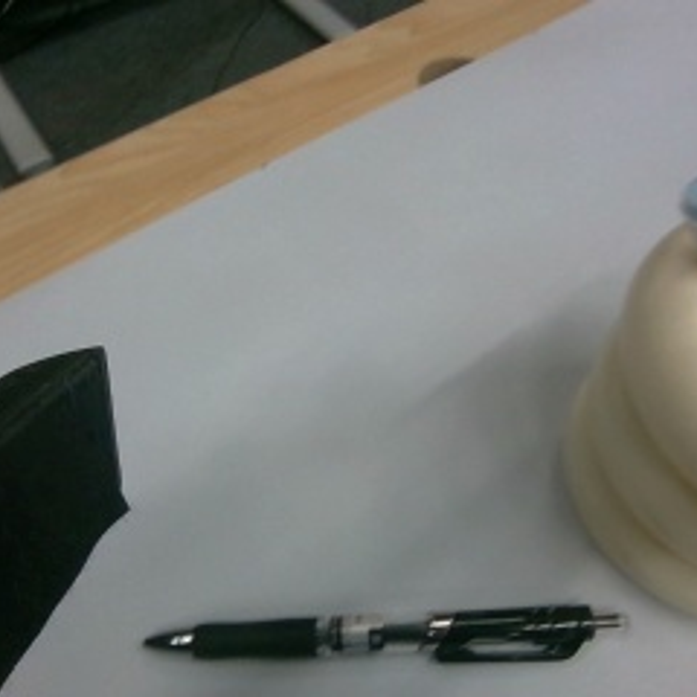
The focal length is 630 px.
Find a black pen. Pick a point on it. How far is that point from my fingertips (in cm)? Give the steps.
Where the fingertips would meet: pixel (419, 391), depth ≈ 11.4 cm
Black pen: pixel (544, 631), depth ≈ 19.4 cm
Ahead = object depth − fingertip depth = 19.4 − 11.4 = 8.0 cm
Right of the fingertips ≈ 4.5 cm
Down from the fingertips ≈ 8.0 cm
Total distance = √(ahead² + right² + down²) = √(8.0² + 4.5² + 8.0²) = 12.2 cm
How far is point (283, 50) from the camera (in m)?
1.501
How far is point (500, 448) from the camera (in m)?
0.236
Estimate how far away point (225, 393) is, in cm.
25.1
